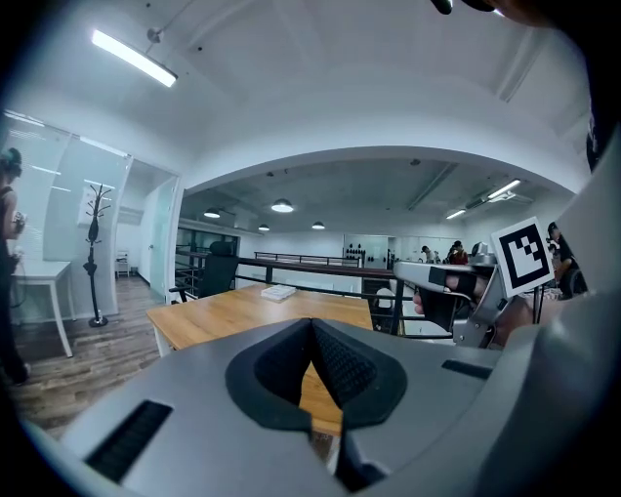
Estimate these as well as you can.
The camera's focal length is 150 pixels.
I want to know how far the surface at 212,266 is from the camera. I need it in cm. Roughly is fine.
~159 centimeters.
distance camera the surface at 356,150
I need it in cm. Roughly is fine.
~138 centimeters.
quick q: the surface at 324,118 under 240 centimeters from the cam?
Yep.
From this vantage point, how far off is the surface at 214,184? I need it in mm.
~2237 millimeters.
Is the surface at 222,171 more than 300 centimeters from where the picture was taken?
Nope.
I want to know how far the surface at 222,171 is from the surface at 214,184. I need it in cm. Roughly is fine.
~40 centimeters.
